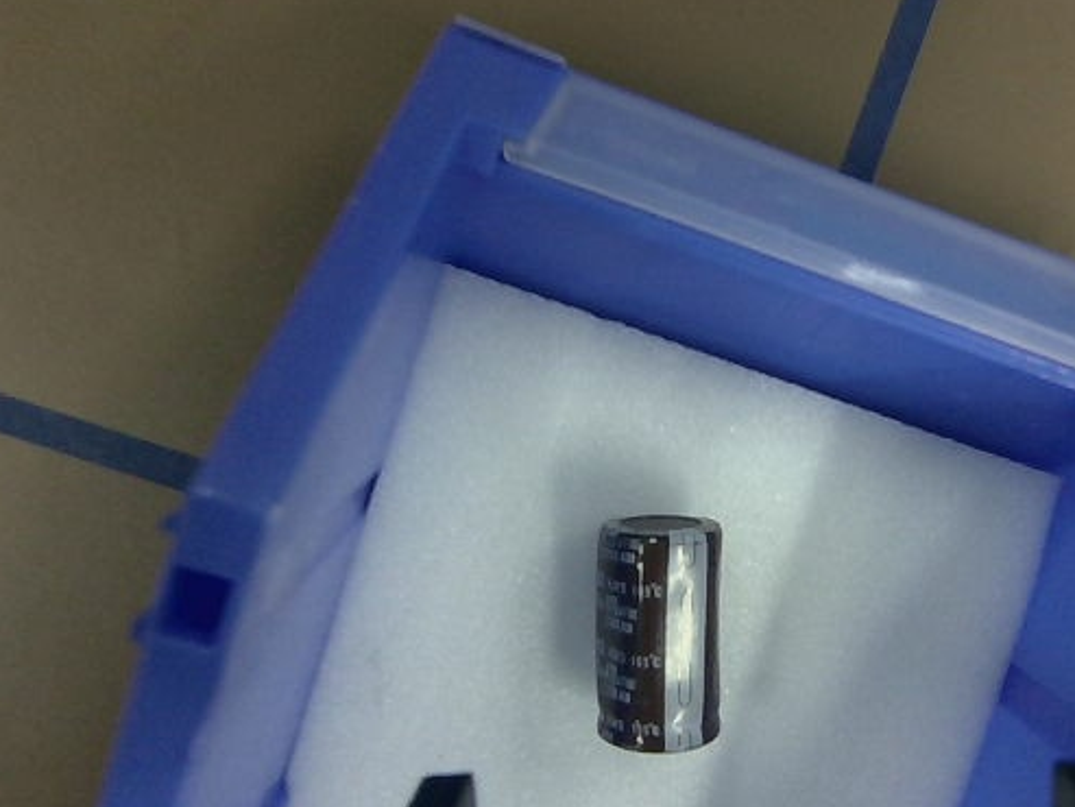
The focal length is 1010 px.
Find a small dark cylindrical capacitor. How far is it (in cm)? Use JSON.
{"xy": [657, 563], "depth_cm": 22.7}
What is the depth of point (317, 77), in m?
0.245
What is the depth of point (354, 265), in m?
0.177
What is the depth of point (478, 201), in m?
0.210
